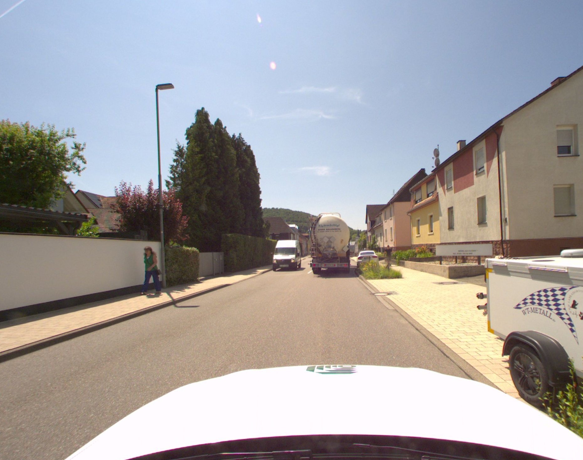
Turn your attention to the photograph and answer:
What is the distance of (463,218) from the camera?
17.9 metres

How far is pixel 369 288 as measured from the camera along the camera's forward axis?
1181 cm

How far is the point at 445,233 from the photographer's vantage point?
20.8 m

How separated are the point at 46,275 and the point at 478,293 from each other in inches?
374

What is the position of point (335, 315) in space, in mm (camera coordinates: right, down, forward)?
(1046, 1987, 6961)

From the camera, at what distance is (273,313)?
754 cm

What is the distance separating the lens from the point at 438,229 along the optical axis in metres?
22.5

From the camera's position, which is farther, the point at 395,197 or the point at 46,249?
the point at 395,197

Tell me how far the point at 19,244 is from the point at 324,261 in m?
13.6

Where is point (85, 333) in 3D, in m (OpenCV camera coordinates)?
(-3.98, 2.02, 6.37)

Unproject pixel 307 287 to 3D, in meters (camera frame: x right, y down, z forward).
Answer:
(0.74, 2.40, 12.70)

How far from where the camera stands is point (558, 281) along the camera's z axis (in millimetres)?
2436

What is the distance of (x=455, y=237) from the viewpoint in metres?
19.1

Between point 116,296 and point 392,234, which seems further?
point 392,234

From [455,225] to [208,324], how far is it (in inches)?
704

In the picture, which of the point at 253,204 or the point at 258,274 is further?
the point at 253,204

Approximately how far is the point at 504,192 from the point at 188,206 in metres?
19.4

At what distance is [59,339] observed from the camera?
19.3 ft

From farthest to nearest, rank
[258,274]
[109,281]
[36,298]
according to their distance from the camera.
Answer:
[258,274] > [109,281] > [36,298]

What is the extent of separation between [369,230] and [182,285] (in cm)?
4926

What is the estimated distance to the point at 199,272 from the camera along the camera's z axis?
53.7ft

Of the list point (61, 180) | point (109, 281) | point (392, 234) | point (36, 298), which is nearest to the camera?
point (36, 298)

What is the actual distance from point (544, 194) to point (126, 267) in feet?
57.5
